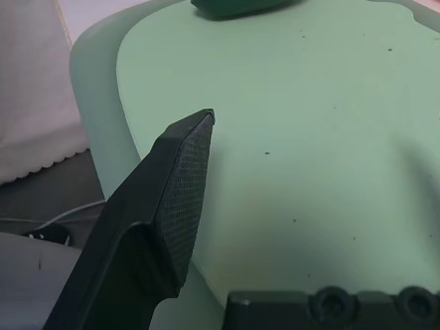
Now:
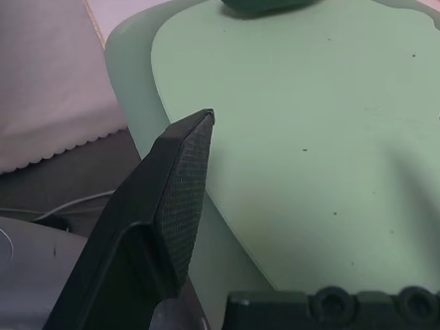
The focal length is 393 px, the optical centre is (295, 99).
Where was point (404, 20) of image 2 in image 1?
[384, 14]
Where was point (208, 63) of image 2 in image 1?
[175, 65]
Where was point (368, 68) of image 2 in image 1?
[343, 65]
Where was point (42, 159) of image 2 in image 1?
[42, 168]
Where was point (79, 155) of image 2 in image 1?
[79, 162]
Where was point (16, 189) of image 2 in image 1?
[16, 198]
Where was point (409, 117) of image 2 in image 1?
[382, 115]
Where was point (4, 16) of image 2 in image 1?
out of view
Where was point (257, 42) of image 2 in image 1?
[229, 42]
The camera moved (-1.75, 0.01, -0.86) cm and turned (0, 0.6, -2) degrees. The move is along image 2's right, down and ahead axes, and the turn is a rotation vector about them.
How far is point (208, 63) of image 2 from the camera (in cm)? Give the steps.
Match in image 1: (175, 65)
Lens distortion: small
With the camera's turn undone = (175, 65) rotated by (0, -0.6, 2) degrees = (172, 61)
Shift in x = 172 - 208 = -36 px
Pixels from centre = 172 - 295 = -123 px
Depth = (focal length * move right - pixels from centre * move ahead) / shift = (393 * (-1.75) - (-123) * (-0.86)) / (-36) = (-687.75 - 105.78) / (-36) = -793.53 / (-36) = 22.0 cm
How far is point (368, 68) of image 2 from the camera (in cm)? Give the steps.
Match in image 1: (343, 65)
Lens distortion: small
With the camera's turn undone = (343, 65) rotated by (0, -0.6, 2) degrees = (340, 67)
Shift in x = 340 - 368 = -28 px
Pixels from centre = 340 - 295 = 45 px
Depth = (focal length * move right - pixels from centre * move ahead) / shift = (393 * (-1.75) - 45 * (-0.86)) / (-28) = (-687.75 - (-38.7)) / (-28) = -649.05 / (-28) = 23.2 cm
